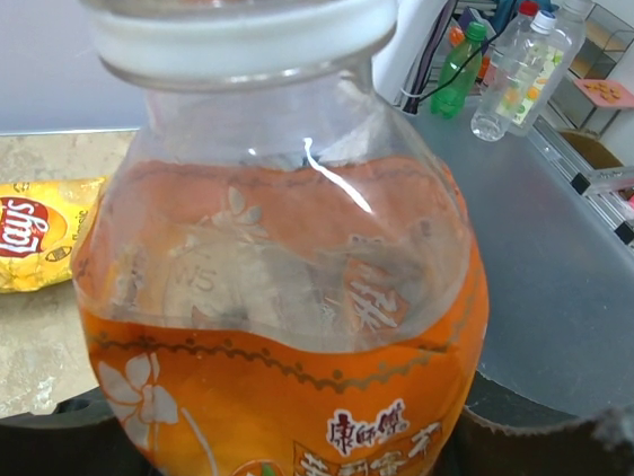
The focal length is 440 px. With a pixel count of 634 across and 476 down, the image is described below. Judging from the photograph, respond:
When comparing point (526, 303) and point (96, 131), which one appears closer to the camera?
point (526, 303)

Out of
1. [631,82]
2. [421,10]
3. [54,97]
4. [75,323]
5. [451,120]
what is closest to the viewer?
[421,10]

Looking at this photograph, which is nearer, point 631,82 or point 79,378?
point 79,378

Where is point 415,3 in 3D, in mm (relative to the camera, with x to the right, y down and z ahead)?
(83, -195, 364)

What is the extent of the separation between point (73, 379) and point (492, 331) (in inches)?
17.36

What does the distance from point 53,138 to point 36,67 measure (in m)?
0.090

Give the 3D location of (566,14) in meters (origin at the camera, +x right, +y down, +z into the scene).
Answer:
(0.389, -0.349, 0.663)

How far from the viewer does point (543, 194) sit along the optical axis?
27.65 inches

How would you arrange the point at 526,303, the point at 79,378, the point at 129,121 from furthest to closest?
the point at 129,121
the point at 526,303
the point at 79,378

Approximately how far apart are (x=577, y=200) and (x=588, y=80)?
1889mm

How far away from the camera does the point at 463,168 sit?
0.709 m

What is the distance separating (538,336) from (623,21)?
2.315 meters

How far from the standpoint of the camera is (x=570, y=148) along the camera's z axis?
80.7 cm

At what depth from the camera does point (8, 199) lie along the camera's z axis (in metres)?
0.481

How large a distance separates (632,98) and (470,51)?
195.1 centimetres

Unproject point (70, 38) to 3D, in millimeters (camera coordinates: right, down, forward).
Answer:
(-314, -254, 578)

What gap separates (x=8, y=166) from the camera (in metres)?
0.562

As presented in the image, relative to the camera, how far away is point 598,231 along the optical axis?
66.7cm

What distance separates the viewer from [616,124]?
85.75 inches

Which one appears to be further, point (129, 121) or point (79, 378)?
point (129, 121)

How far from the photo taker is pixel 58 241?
46.3cm

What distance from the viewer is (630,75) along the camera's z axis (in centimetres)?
210.2

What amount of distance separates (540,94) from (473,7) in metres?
0.562
